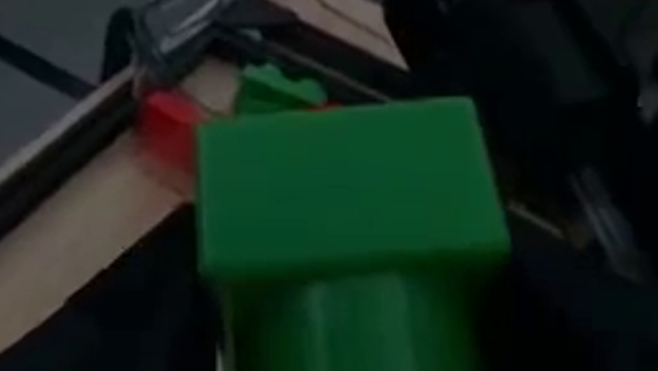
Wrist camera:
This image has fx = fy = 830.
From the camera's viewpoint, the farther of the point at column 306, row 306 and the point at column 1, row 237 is the point at column 1, row 237.
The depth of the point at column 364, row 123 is 0.087 m.
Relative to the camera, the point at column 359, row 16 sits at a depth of 0.758 m.
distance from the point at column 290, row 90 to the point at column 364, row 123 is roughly 0.508 m
